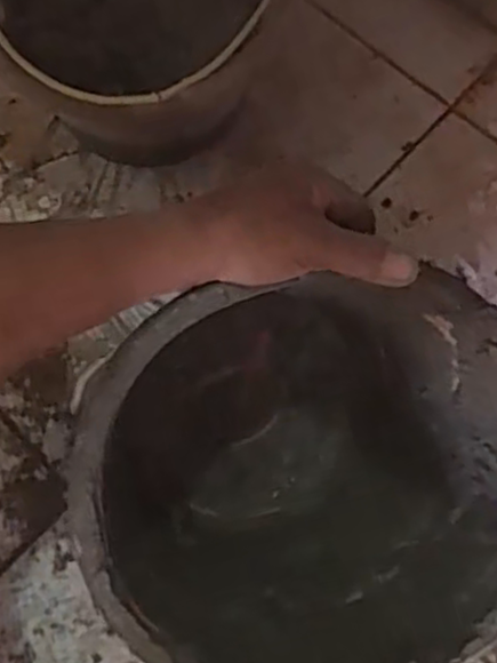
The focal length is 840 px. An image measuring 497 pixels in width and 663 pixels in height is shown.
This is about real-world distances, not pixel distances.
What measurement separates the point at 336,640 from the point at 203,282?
10.14 inches

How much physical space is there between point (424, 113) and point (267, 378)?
1.059 feet

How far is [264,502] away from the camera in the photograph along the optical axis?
2.284 feet

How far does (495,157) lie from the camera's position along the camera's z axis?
2.655ft

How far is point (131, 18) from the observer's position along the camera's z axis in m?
0.702

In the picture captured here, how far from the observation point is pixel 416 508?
2.061ft

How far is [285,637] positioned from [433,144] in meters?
0.468

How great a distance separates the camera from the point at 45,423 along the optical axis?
28.38 inches

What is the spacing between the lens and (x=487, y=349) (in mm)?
528

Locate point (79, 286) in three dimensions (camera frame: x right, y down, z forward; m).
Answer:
(-0.082, -0.024, 0.408)

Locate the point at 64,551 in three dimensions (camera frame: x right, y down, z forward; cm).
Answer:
(-14.4, 16.4, 69.5)

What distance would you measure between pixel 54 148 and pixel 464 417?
17.59 inches

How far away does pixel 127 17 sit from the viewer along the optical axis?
27.60 inches

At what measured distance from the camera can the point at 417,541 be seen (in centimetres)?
61.1

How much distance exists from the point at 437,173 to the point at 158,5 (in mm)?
311

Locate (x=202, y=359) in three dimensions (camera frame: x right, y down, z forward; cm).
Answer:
(-3.7, 1.8, 68.0)

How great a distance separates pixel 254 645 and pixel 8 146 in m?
0.497

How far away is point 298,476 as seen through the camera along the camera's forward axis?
2.303 ft
